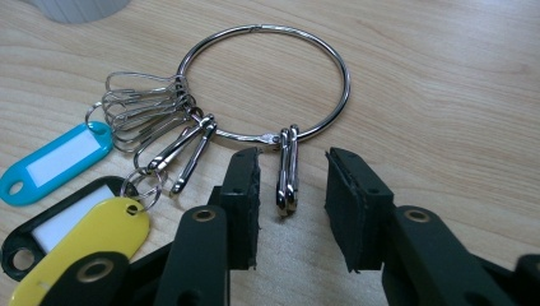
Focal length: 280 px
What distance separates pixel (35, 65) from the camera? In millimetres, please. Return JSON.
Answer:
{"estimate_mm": 150}
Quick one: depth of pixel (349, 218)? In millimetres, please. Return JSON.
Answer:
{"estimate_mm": 77}
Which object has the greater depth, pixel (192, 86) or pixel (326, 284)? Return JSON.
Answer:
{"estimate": "pixel (192, 86)"}
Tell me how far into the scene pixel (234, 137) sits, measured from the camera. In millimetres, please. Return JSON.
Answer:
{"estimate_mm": 126}
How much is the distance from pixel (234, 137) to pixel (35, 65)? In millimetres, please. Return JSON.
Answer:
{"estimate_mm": 122}
